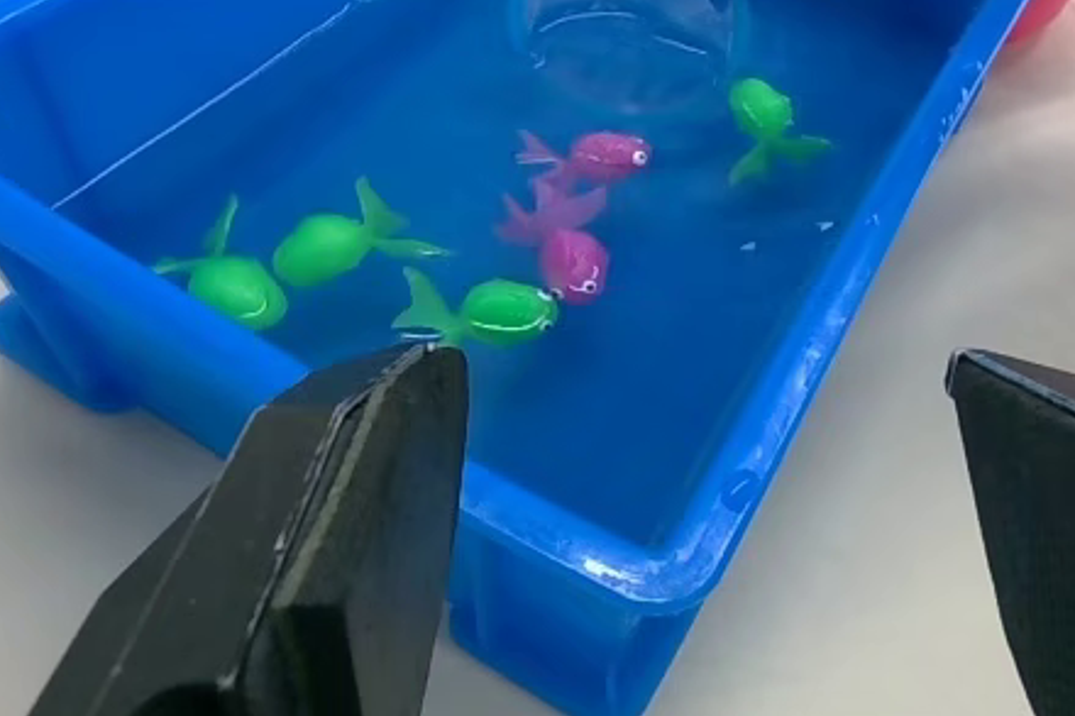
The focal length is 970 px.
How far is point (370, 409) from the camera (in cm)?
7.3
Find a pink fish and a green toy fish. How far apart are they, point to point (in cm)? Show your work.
Pink fish: at (604, 160), depth ≈ 26.0 cm
Green toy fish: at (763, 111), depth ≈ 27.6 cm
Difference across the image ≈ 4.7 cm
Depth difference = 27.6 - 26.0 = 1.6 cm
Straight-line distance = sqrt(difference across the image^2 + depth difference^2) = sqrt(4.7^2 + 1.6^2) = 5.0 cm
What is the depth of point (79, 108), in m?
0.200
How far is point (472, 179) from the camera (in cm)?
24.9
